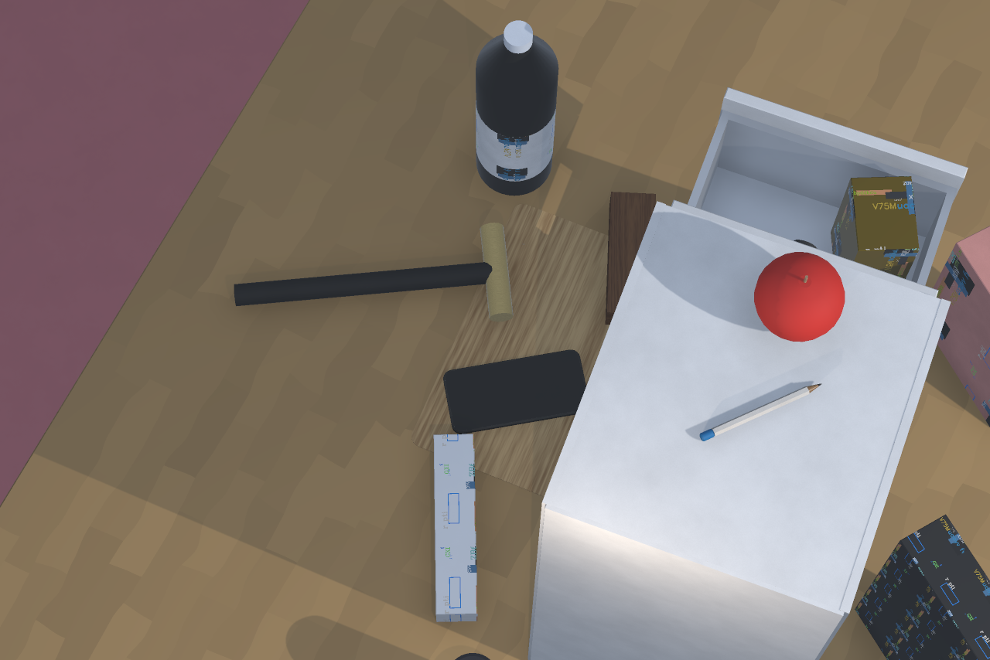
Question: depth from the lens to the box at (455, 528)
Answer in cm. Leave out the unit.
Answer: 242

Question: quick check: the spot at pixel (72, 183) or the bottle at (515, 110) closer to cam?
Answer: bottle at (515, 110)

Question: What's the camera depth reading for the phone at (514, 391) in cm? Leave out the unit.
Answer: 250

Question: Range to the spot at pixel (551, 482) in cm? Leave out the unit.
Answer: 185

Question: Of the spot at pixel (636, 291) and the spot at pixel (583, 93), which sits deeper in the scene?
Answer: spot at pixel (583, 93)

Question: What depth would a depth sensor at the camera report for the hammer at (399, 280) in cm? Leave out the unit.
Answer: 253

